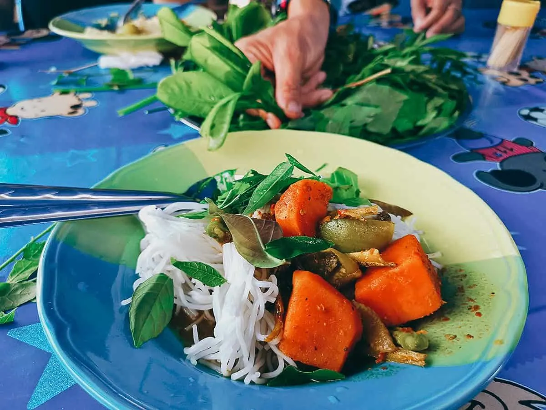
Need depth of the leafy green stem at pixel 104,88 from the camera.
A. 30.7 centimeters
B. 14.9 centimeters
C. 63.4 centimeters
C.
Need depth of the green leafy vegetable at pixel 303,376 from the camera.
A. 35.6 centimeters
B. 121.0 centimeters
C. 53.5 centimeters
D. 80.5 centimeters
A.
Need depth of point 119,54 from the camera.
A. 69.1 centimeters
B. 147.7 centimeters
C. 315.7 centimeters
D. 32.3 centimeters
A.
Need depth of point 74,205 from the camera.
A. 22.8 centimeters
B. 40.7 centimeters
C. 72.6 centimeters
B.
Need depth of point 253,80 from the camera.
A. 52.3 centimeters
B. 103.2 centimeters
A.
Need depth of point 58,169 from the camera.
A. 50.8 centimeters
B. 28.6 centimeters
A.
